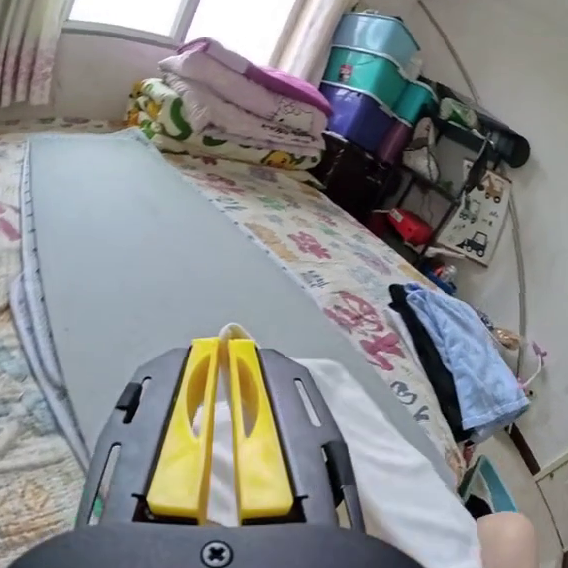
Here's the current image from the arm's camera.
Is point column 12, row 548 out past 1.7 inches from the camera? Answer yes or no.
yes
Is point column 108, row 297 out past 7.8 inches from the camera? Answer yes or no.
yes
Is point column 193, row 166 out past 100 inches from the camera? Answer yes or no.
no
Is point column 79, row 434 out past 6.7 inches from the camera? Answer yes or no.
yes
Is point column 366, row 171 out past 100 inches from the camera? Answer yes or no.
no
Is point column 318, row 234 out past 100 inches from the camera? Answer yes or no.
no
